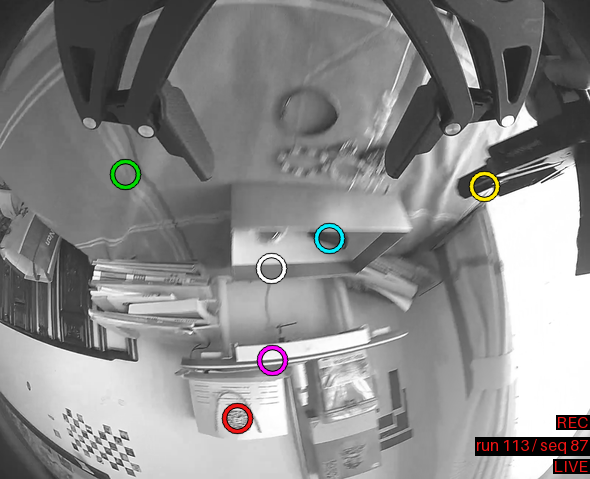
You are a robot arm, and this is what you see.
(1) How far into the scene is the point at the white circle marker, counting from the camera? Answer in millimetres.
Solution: 461 mm
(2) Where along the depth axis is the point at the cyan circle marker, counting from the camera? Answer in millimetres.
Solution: 446 mm
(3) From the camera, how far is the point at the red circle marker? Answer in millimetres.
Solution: 404 mm
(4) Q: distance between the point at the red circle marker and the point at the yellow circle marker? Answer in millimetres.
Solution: 618 mm
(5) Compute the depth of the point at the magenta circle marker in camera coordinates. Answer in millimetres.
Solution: 355 mm
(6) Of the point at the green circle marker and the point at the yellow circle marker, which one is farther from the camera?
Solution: the point at the green circle marker
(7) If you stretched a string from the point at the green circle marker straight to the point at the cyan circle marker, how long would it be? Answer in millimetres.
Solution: 372 mm
